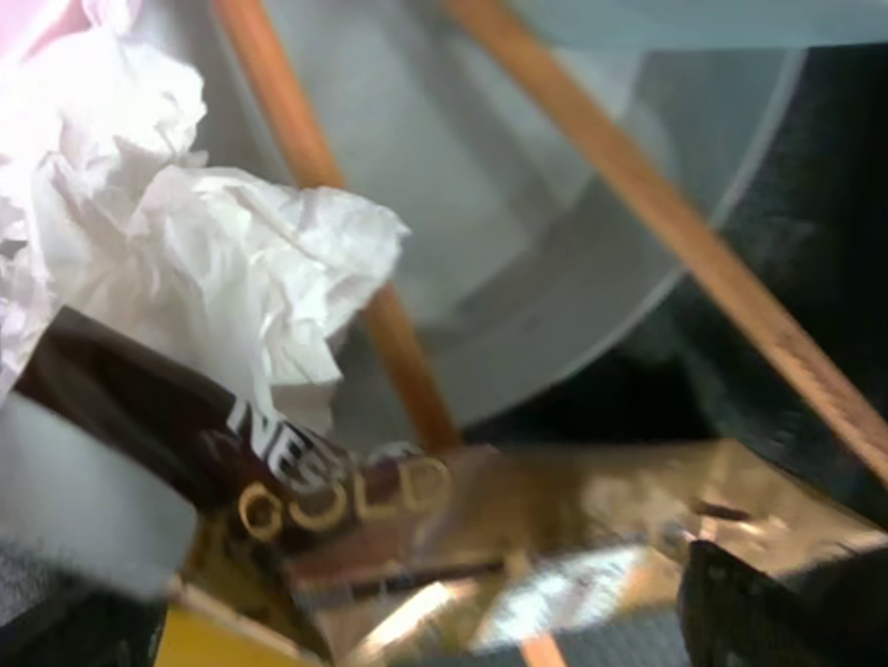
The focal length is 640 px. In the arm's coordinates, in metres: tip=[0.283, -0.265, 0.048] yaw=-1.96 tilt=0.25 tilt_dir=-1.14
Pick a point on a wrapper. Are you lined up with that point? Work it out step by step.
Wrapper: at (396, 554)
Where the gripper would land: (419, 578)
Offset right in the image ≈ -0.004 m
Offset up in the image ≈ 0.008 m
Image right, in the arm's axes = (cos(yaw), sin(yaw)) = (cos(-1.96), sin(-1.96)) = (-0.379, -0.925)
Image up, in the arm's axes = (-sin(yaw), cos(yaw)) = (0.925, -0.379)
Move = offset right × image right + offset up × image up = -0.004 × (-0.379, -0.925) + 0.008 × (0.925, -0.379) = (0.009, 0.001) m
Target = tip + move = (0.283, -0.265) + (0.009, 0.001) = (0.292, -0.264) m
Length of the move = √(0.009² + 0.001²) = 0.009 m
Lined up (within 0.02 m)? 0.009 < 0.02, so yes
